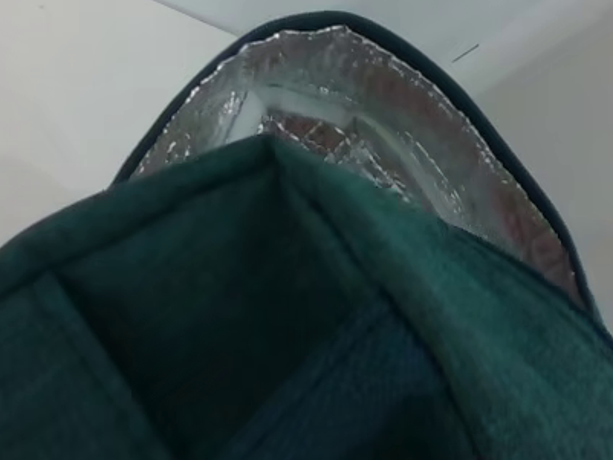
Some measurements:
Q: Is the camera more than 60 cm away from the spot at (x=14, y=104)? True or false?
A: false
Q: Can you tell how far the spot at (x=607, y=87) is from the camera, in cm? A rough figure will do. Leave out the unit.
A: 149
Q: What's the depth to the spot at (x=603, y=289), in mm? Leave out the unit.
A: 1540
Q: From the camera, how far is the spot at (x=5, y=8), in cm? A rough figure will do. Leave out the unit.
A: 47
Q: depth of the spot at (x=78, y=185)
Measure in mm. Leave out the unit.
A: 430
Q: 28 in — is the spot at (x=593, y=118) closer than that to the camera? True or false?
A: false
